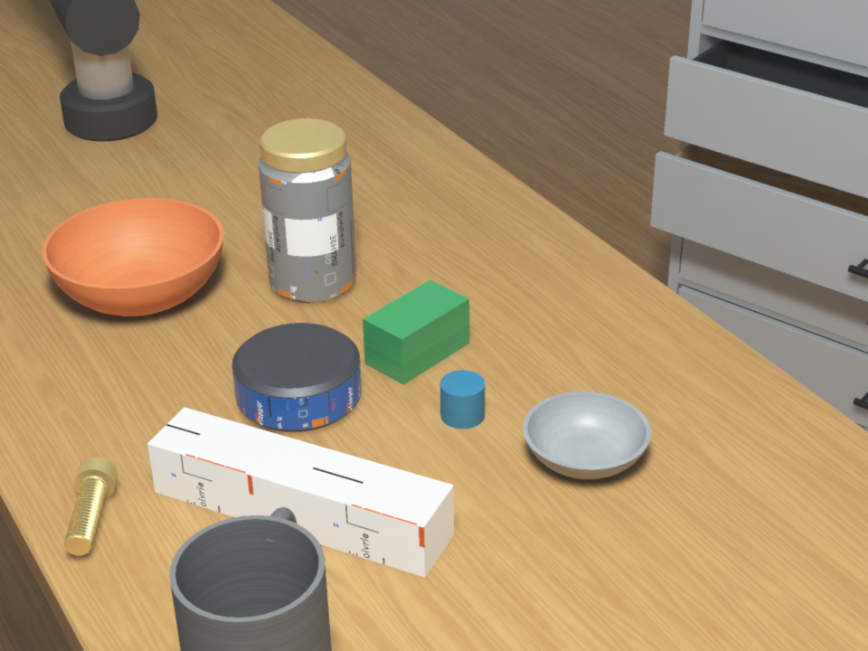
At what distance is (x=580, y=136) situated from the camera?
10.433 feet

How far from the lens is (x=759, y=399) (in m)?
0.990

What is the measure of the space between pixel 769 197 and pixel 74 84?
1084 millimetres

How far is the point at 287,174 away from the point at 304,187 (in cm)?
1.5

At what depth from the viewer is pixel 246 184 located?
1256 mm

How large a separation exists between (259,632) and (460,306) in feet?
1.224

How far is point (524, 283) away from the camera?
3.664 ft

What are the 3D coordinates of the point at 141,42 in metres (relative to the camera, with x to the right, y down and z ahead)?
(-0.301, -0.292, 1.519)

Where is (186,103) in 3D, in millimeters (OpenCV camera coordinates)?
(-233, -209, 1393)

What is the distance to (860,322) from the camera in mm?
2206

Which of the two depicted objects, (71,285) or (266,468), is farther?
(71,285)

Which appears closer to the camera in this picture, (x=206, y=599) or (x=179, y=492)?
(x=206, y=599)

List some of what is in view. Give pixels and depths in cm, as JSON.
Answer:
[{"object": "bowl", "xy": [134, 254], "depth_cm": 114.2}, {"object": "block", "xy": [416, 331], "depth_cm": 99.6}]

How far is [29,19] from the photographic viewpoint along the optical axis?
157.5cm

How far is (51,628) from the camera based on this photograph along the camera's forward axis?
6.488 ft

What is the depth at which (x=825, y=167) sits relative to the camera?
2.023 metres

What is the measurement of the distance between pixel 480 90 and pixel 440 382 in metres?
2.487

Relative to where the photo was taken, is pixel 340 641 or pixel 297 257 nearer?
pixel 340 641
